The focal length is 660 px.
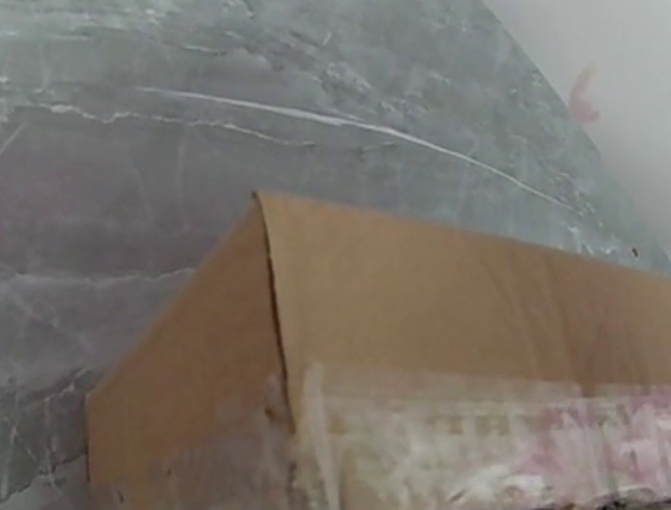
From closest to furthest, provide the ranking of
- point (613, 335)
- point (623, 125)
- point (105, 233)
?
point (613, 335), point (105, 233), point (623, 125)

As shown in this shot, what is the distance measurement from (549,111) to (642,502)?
44.0cm

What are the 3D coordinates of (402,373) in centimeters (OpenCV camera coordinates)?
(1.2, 2.1, 11.5)

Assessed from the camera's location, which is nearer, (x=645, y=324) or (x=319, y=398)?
(x=319, y=398)

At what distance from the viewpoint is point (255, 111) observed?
0.346 metres

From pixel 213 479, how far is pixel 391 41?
1.225 feet

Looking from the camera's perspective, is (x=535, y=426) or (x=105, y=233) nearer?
(x=535, y=426)

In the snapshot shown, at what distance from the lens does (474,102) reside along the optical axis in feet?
1.514

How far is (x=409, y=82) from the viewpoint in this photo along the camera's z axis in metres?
0.430

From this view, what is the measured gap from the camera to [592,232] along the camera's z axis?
48.0 cm

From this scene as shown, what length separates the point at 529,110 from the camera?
0.502 metres

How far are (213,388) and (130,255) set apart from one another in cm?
16.1

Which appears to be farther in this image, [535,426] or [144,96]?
[144,96]

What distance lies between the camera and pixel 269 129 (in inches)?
13.62

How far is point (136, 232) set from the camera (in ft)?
0.924

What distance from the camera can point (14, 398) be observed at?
0.737 feet

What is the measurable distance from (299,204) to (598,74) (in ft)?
1.806

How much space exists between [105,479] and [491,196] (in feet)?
1.014

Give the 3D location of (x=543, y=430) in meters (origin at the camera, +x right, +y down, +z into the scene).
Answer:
(0.042, 0.035, 0.125)

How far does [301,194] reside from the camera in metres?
0.340

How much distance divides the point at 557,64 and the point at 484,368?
0.551 meters

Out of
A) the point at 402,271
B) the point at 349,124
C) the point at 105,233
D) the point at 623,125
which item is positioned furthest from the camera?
the point at 623,125

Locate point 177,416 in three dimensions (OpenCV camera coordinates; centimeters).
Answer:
(-3.7, 3.7, 14.7)
